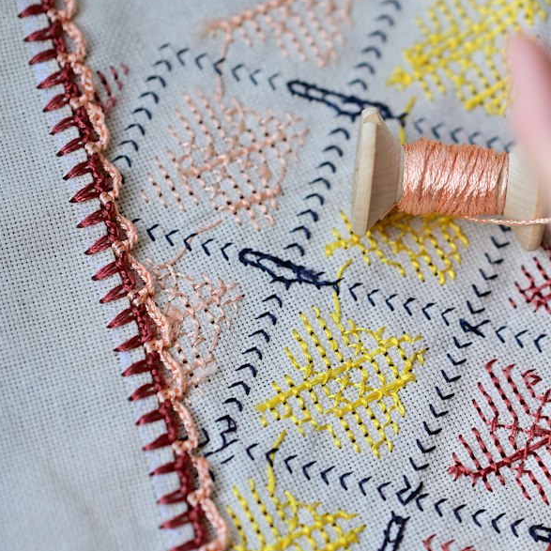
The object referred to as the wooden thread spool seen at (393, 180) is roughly 4.5 cm long.
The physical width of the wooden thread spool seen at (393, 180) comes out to 2.6 cm.
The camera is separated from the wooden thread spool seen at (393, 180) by 39.1 cm.
